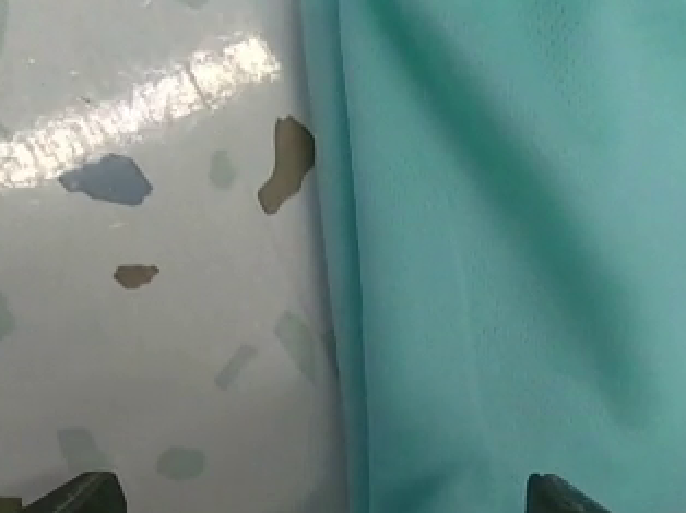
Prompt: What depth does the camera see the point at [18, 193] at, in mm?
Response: 154

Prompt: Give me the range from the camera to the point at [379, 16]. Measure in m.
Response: 0.156

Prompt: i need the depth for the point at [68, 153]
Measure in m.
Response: 0.157

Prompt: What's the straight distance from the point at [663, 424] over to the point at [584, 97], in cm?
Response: 7.3

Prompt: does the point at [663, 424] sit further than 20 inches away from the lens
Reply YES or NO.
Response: NO

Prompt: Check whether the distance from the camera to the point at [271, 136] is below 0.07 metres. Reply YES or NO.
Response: NO

